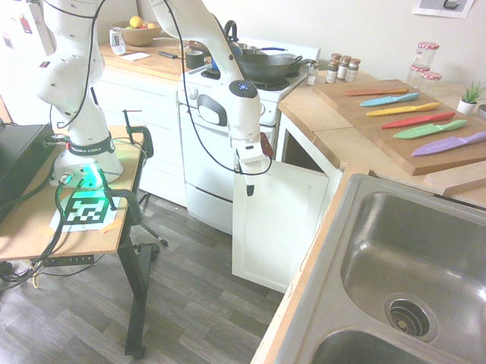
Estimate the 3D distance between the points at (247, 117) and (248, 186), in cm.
23.8
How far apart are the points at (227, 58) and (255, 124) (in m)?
0.195
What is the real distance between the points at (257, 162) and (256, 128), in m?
0.089
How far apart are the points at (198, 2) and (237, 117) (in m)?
0.263
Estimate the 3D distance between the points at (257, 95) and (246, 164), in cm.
17.8
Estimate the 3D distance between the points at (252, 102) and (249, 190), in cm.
29.9
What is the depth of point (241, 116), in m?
0.728
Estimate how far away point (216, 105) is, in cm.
74.2
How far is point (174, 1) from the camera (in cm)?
62.3
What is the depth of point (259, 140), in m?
0.796
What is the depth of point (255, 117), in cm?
74.2
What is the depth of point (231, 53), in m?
0.787
